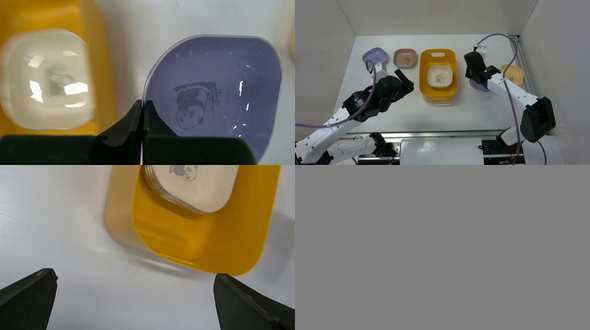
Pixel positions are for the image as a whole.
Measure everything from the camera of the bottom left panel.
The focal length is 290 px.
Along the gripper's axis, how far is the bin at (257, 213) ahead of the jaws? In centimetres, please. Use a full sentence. The remaining forward travel before the fingers are even with the bin at (257, 213) is 22.0 cm.
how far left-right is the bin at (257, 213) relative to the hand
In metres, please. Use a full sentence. The lateral move that lines the hand up with the bin at (257, 213) is 0.164 m right.
